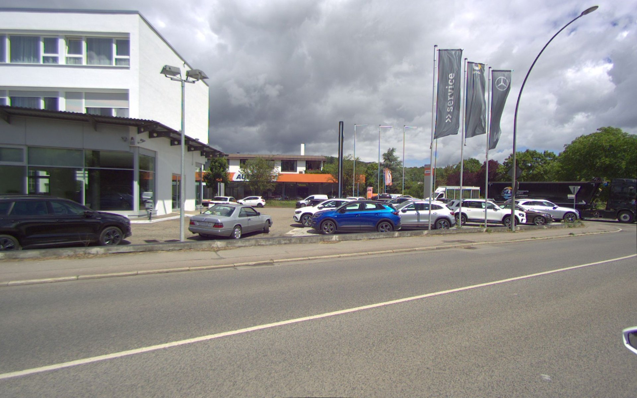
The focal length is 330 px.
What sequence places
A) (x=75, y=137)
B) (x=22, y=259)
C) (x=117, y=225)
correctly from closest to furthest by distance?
(x=22, y=259), (x=117, y=225), (x=75, y=137)

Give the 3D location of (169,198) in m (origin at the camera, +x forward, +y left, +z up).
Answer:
(22.65, 10.53, 0.17)

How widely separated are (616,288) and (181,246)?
31.8 ft

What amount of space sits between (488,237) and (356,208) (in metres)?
5.68

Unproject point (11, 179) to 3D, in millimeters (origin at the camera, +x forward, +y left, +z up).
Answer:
(21440, 20324, 1379)

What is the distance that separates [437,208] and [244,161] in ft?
108

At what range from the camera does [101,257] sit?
758 cm

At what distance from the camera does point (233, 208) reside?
13.7 meters

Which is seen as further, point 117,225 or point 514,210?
point 514,210

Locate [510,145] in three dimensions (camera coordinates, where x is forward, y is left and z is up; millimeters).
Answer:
(17556, -10205, 2881)

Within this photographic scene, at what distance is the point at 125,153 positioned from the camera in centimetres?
1827

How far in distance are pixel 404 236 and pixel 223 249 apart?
693 cm

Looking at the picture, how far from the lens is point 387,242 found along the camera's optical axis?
1119 centimetres

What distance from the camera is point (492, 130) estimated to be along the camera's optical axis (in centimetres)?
1956

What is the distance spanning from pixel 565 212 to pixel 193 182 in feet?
95.4

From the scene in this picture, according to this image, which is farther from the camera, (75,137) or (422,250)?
(75,137)

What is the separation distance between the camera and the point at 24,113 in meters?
16.2

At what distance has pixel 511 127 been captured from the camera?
17.6 metres

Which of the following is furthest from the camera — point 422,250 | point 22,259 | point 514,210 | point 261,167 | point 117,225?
point 261,167

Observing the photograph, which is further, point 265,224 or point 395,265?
point 265,224

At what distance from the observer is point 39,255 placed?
25.0 feet

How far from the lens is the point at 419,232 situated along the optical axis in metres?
14.0

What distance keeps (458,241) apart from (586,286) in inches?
248
